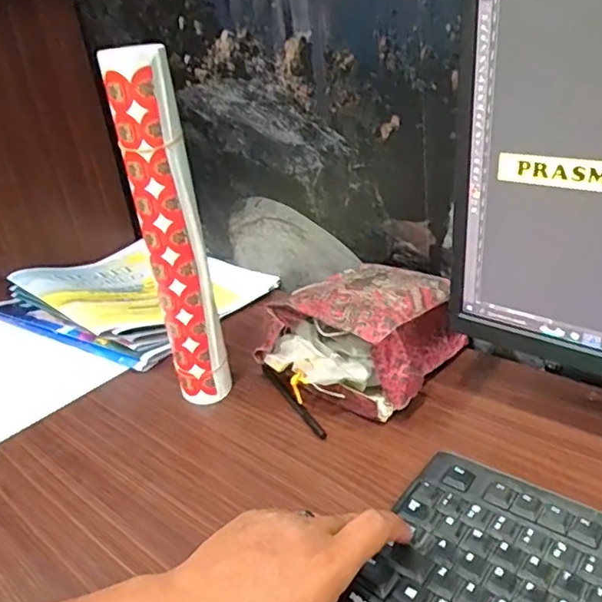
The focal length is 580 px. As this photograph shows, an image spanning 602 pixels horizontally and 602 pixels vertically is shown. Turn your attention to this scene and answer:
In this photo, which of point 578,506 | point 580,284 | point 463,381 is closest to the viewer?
point 578,506

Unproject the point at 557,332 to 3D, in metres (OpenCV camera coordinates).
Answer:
(0.196, 0.024, 0.439)

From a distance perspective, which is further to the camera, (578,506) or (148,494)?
(148,494)

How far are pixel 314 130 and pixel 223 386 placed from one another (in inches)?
12.15

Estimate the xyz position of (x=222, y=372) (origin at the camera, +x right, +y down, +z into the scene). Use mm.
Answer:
(-79, 72, 580)

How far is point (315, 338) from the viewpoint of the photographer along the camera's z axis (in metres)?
0.572

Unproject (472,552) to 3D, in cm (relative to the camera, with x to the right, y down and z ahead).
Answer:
(11.0, 16.1, 36.8)

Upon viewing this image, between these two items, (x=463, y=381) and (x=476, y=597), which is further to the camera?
(x=463, y=381)

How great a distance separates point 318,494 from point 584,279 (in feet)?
0.951

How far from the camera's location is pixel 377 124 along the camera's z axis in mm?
599

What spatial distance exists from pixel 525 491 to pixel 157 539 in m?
0.276

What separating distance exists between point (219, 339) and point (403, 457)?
8.06 inches

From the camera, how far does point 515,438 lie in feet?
1.632

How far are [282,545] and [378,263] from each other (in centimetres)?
38.2

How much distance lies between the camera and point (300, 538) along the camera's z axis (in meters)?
0.332

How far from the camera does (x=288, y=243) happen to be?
2.559 ft

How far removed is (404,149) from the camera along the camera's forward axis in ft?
1.951

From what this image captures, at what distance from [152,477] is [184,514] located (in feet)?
0.176

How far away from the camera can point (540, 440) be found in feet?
1.610

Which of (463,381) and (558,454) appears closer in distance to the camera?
(558,454)

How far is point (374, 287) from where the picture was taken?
22.45 inches

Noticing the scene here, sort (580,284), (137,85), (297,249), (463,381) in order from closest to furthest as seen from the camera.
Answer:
(137,85), (580,284), (463,381), (297,249)

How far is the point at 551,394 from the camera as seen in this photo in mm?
534
